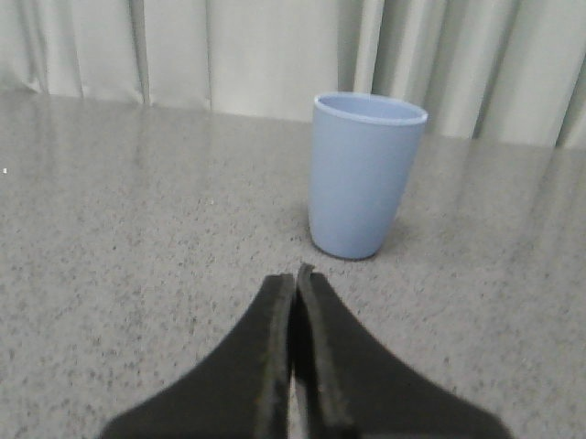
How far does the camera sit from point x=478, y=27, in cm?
About 64 cm.

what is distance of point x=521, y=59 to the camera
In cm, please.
About 68 cm.

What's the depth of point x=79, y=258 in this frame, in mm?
About 291 mm.

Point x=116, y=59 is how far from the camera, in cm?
About 61 cm.

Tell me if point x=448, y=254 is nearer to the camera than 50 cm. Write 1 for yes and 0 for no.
1

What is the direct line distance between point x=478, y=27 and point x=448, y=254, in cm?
About 43 cm.

